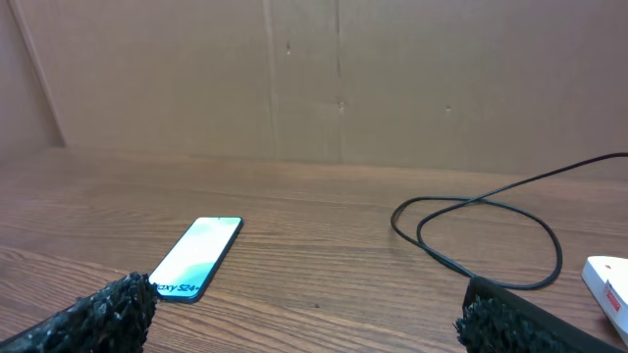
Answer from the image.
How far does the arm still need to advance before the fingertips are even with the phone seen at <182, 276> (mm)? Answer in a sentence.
Moving straight along its axis, the tool tip reaches the level of the phone seen at <182, 276> after 215 mm.
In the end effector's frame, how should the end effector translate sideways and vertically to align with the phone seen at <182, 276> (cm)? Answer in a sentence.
To line the gripper up with the phone seen at <182, 276> in its own frame, it should move 15.3 cm left and 19.0 cm down.
